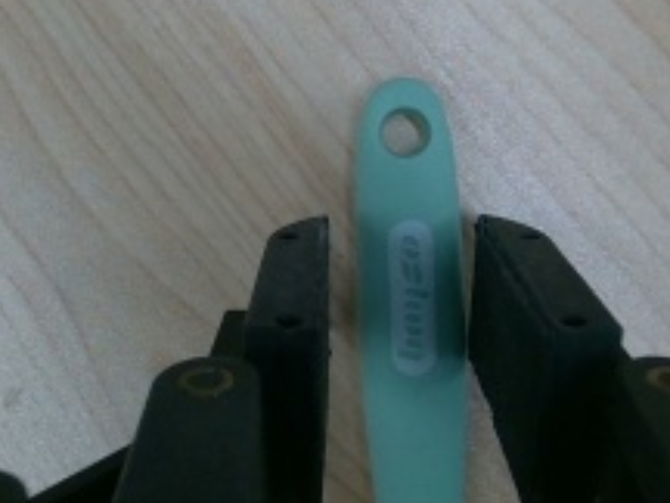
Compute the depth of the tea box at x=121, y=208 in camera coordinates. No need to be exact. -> I don't see the tea box anywhere in the frame.
What's the distance from my viewpoint to the pale green handle at x=410, y=371? No need to be exact. -> Maybe 93 millimeters.
